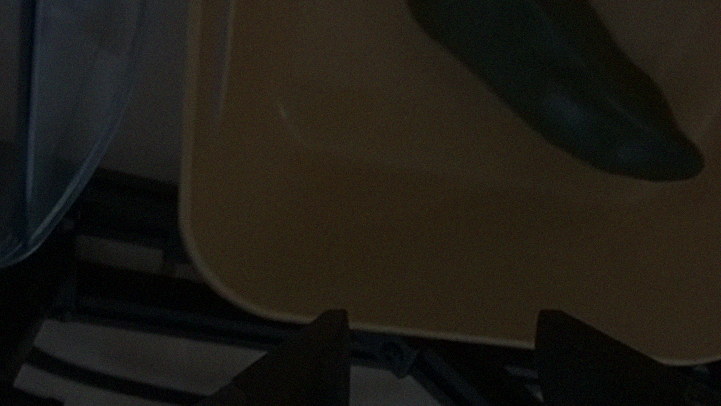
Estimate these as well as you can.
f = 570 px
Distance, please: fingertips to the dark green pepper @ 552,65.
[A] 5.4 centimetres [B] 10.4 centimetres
[B] 10.4 centimetres
